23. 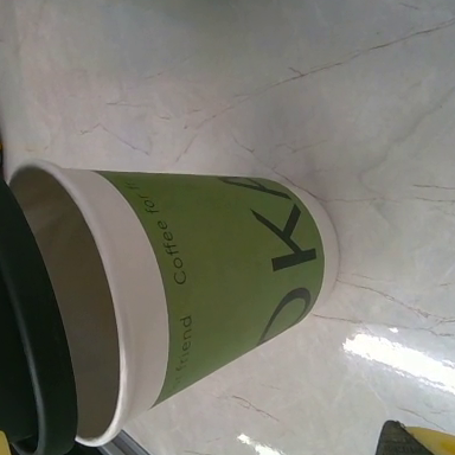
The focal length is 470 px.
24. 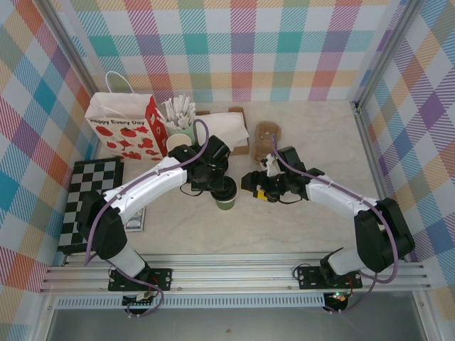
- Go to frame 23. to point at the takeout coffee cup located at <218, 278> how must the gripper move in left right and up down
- 0.7 cm right, then 1.4 cm up
